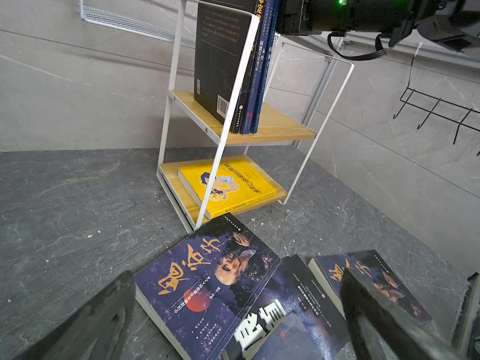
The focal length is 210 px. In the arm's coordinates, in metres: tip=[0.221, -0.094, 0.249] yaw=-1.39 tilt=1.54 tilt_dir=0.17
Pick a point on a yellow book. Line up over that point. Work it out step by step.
Yellow book: pixel (228, 185)
Spot straight below the gripper: below the picture
Offset right in the picture ≈ 0.024 m
Offset up in the picture ≈ 0.354 m
Picture right, in the arm's axes = (cos(yaw), sin(yaw)) = (cos(-1.39), sin(-1.39)) = (0.180, -0.984)
Picture up, in the arm's axes = (-sin(yaw), cos(yaw)) = (0.984, 0.180)
Move = offset right * picture right + offset up * picture up = 0.024 * (0.180, -0.984) + 0.354 * (0.984, 0.180) = (0.353, 0.040) m
Goal = tip + move = (0.221, -0.094) + (0.353, 0.040) = (0.574, -0.054) m
Length of the move = sqrt(0.353^2 + 0.040^2) = 0.355 m
Lined up to begin with (within 0.02 m)? 0.355 >= 0.02, so no
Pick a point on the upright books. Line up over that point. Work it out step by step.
Upright books: pixel (218, 60)
Spot straight below the gripper: below the picture
Offset right in the picture ≈ -0.049 m
Offset up in the picture ≈ 0.303 m
Picture right, in the arm's axes = (cos(yaw), sin(yaw)) = (cos(-1.39), sin(-1.39)) = (0.180, -0.984)
Picture up, in the arm's axes = (-sin(yaw), cos(yaw)) = (0.984, 0.180)
Move = offset right * picture right + offset up * picture up = -0.049 * (0.180, -0.984) + 0.303 * (0.984, 0.180) = (0.289, 0.103) m
Goal = tip + move = (0.221, -0.094) + (0.289, 0.103) = (0.510, 0.009) m
Length of the move = sqrt(0.289^2 + 0.103^2) = 0.307 m
Lined up to begin with (within 0.02 m)? 0.307 >= 0.02, so no
